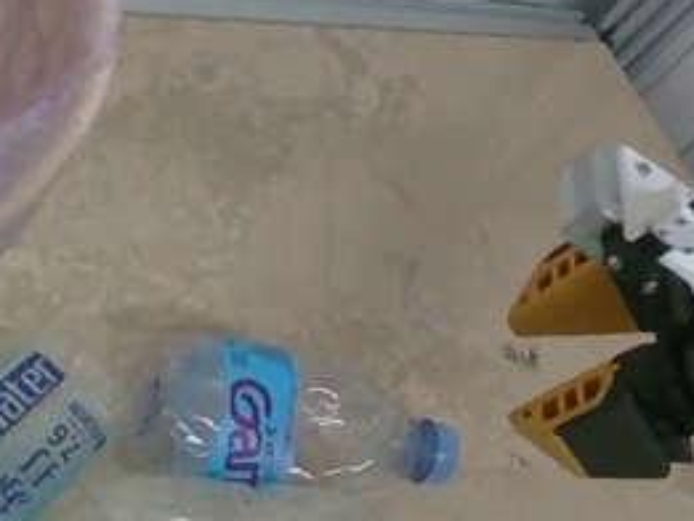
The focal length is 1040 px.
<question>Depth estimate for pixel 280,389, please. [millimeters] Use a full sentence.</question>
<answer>Looking through the camera, pixel 280,389 is about 472mm away.</answer>
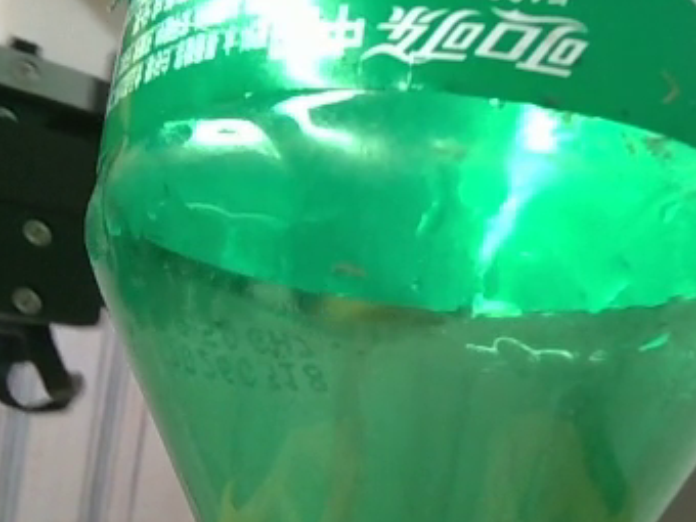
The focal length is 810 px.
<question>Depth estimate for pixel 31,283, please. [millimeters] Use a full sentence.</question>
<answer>Looking through the camera, pixel 31,283 is about 177mm away.</answer>
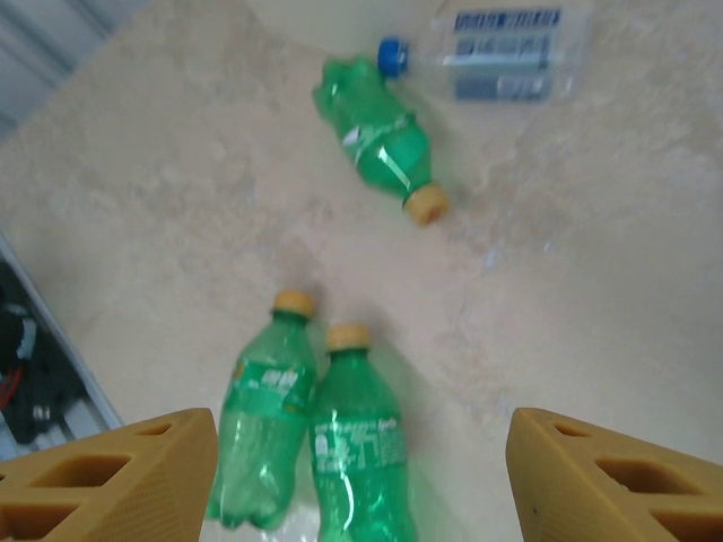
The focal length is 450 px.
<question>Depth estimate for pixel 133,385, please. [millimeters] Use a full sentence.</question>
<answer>Looking through the camera, pixel 133,385 is about 385mm away.</answer>
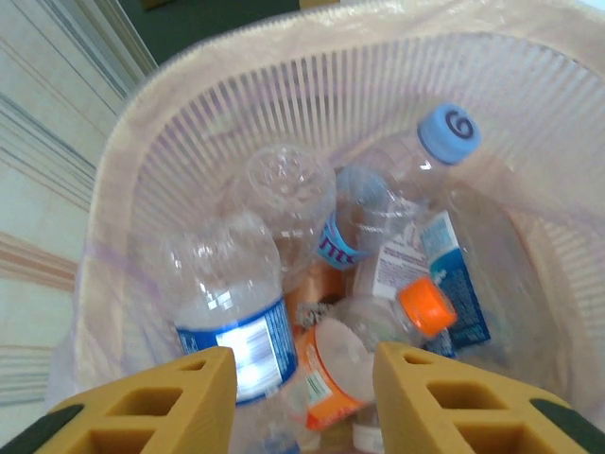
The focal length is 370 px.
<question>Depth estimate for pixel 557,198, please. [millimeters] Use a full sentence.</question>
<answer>Looking through the camera, pixel 557,198 is about 210mm away.</answer>
